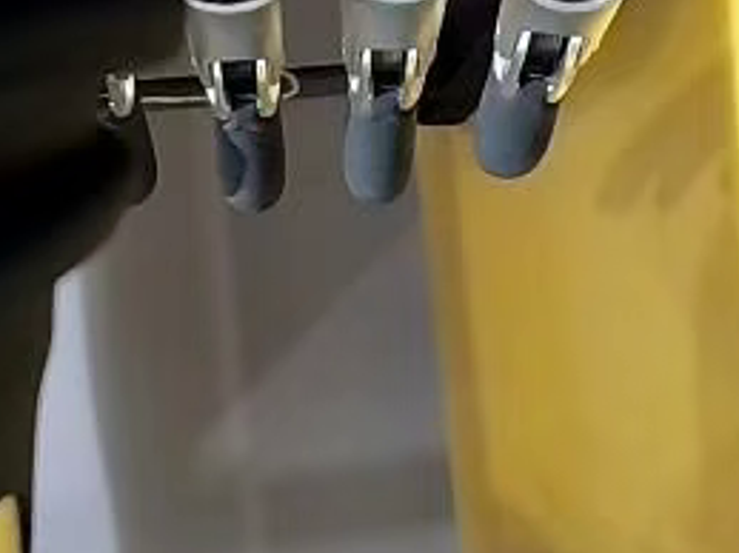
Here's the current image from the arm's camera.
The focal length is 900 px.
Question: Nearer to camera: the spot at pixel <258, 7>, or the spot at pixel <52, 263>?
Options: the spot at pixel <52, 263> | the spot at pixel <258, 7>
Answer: the spot at pixel <52, 263>

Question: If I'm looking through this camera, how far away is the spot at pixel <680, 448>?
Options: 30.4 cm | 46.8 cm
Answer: 30.4 cm

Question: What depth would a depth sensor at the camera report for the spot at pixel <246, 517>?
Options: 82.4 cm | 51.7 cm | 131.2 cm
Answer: 82.4 cm

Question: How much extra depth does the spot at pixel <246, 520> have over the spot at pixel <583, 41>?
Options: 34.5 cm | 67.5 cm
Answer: 67.5 cm

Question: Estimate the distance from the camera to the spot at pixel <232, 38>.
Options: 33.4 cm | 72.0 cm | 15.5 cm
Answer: 15.5 cm

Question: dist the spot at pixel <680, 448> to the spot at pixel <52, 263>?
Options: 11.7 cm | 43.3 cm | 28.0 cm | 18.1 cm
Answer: 28.0 cm

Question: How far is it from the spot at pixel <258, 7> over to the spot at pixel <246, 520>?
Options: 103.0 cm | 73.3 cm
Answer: 73.3 cm

